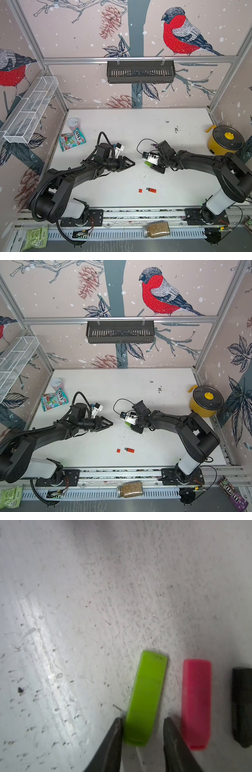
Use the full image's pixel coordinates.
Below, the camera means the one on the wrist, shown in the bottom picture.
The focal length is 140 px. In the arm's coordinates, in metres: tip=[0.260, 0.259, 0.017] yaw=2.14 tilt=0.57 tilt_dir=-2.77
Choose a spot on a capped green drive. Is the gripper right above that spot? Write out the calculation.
Capped green drive: at (147, 696)
Spot straight below the gripper: (143, 725)
Offset right in the picture ~ 0.002 m
Offset up in the picture ~ 0.018 m
Picture right, in the arm's axes = (cos(yaw), sin(yaw)) = (cos(2.14), sin(2.14)) = (-0.539, 0.842)
Picture up, in the arm's axes = (-sin(yaw), cos(yaw)) = (-0.842, -0.539)
Move = offset right * picture right + offset up * picture up = 0.002 * (-0.539, 0.842) + 0.018 * (-0.842, -0.539) = (-0.016, -0.008) m
New position = tip + move = (0.260, 0.259) + (-0.016, -0.008) = (0.244, 0.251) m
Distance to move = sqrt((-0.016)**2 + (-0.008)**2) = 0.018 m
Lined up (within 0.02 m)? 0.018 < 0.02, so yes
